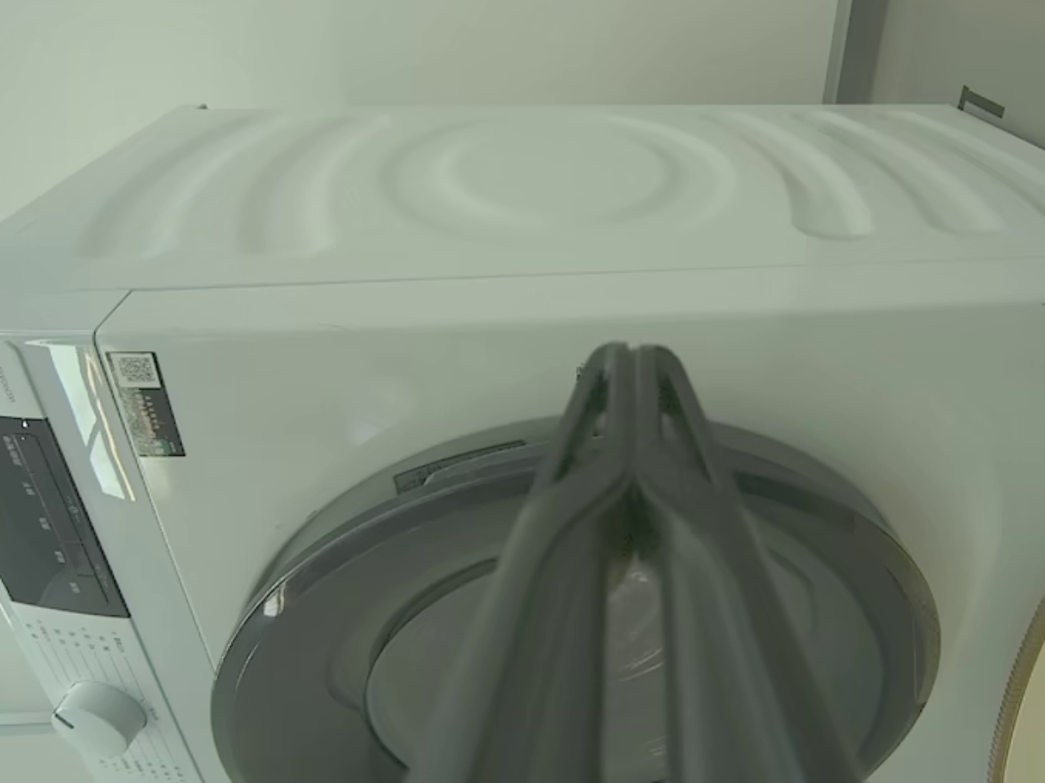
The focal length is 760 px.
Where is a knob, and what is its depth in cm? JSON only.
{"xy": [96, 717], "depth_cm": 45.9}
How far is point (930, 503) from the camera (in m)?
0.466
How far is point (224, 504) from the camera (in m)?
0.395
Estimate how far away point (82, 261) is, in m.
0.412
